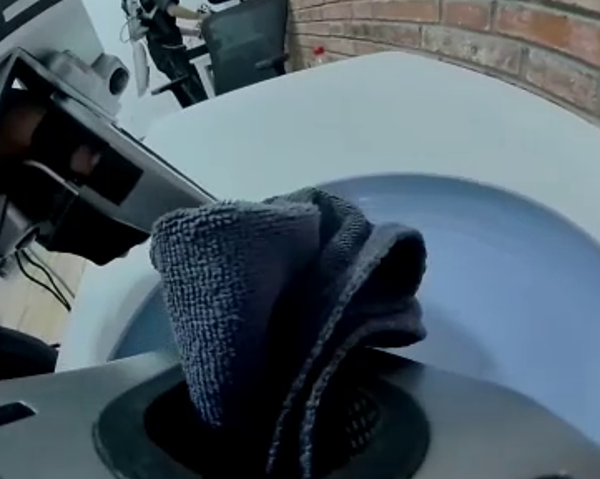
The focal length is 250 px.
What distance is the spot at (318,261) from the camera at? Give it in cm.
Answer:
About 8.1 cm.
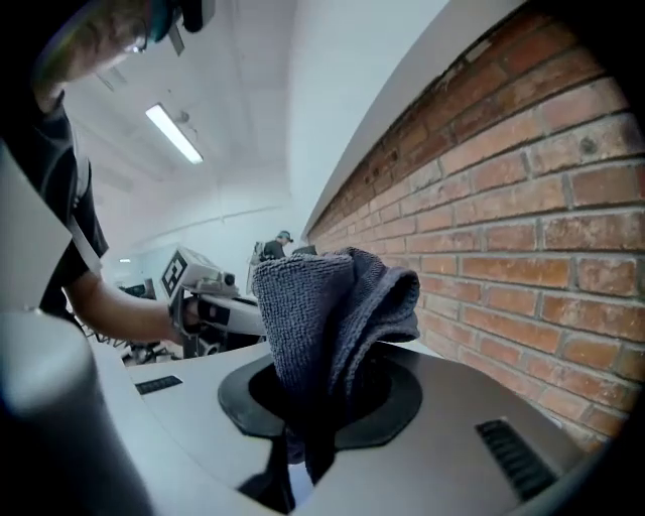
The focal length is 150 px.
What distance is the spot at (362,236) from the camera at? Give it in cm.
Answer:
About 74.3 cm.
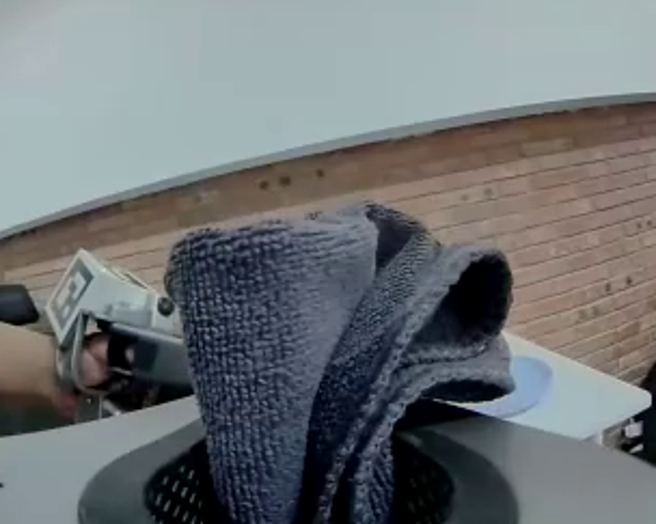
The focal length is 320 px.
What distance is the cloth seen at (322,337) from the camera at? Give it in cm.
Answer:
About 7.1 cm.
